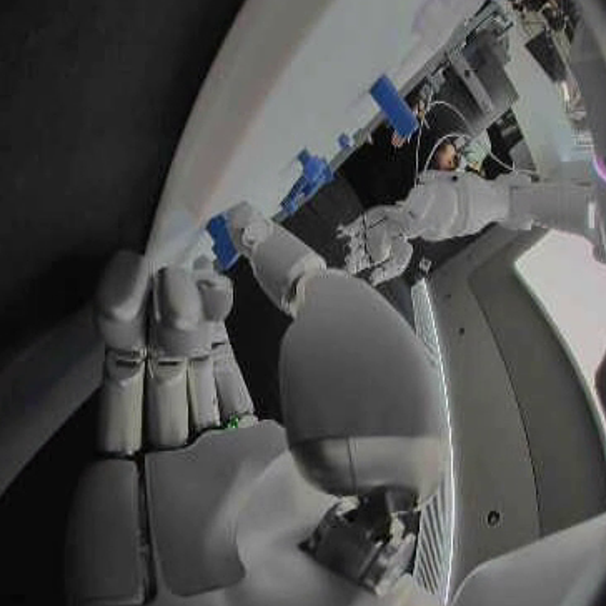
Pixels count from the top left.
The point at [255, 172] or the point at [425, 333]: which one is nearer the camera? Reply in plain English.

When the point at [255, 172] and the point at [425, 333] are compared by distance to the camera, the closer is the point at [255, 172].

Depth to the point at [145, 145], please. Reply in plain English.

Looking through the camera, the point at [145, 145] is about 52 millimeters away.

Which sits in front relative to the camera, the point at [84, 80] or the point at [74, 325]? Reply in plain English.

From the camera's viewpoint, the closer of the point at [84, 80] and the point at [74, 325] is the point at [84, 80].

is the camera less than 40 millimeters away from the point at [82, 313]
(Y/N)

N

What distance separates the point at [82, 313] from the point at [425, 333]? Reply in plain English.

Measured in 3D, the distance from the point at [82, 313] to the point at [425, 333] is 3334 millimeters.

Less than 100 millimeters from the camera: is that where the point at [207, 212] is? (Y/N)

Y

